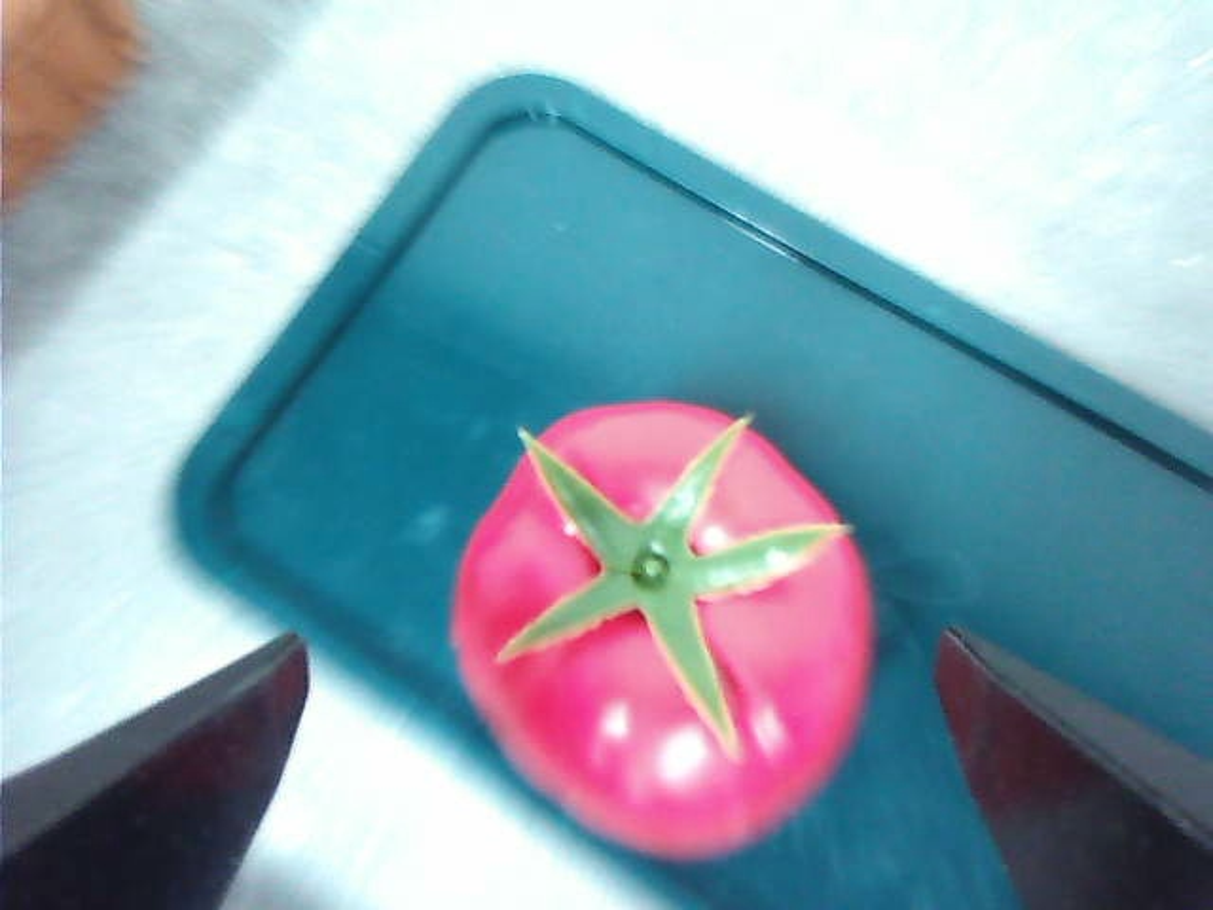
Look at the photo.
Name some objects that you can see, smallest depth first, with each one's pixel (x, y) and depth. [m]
- red tomato: [658, 618], 0.134 m
- brown object: [63, 59], 0.221 m
- teal plastic tray: [548, 253], 0.226 m

